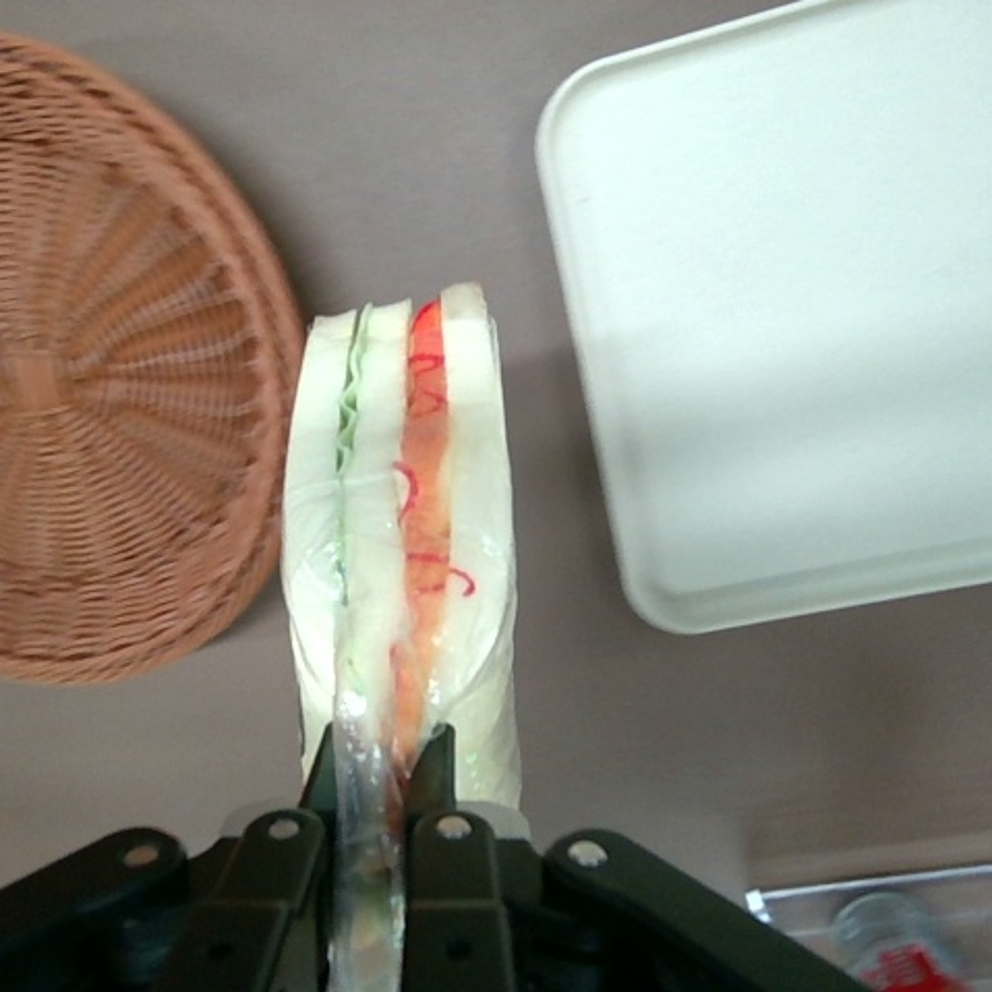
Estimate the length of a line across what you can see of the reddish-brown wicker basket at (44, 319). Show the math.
Actual size ~ 28.5 cm
Opposite edges: (43, 46), (43, 680)
Size in pixels = 680 - 46 = 634 px
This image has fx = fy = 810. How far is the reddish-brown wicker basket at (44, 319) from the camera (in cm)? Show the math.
Depth = focal length * actual size / size in pixels = 810 * 28.5 / 634 = 36.4 cm
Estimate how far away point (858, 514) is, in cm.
38.4
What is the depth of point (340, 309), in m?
0.39
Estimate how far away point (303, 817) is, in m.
0.12
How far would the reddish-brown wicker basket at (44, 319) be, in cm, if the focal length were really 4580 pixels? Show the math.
Depth = focal length * actual size / size in pixels = 4580 * 28.5 / 634 = 205.9 cm
